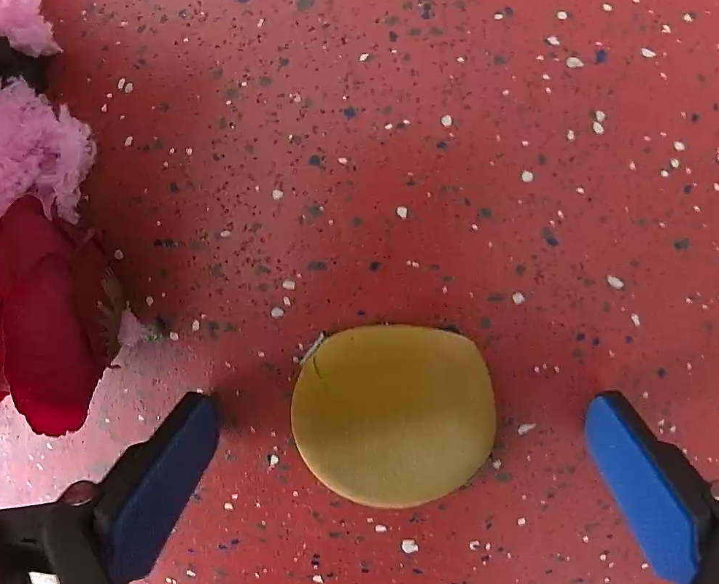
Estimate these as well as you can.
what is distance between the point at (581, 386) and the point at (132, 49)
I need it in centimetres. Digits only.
15.3
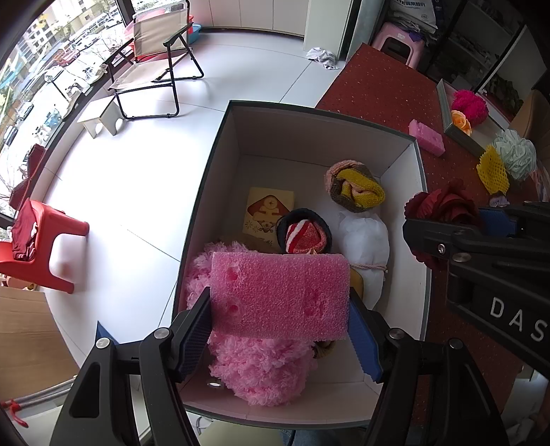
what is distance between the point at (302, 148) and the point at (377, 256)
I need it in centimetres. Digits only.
15.0
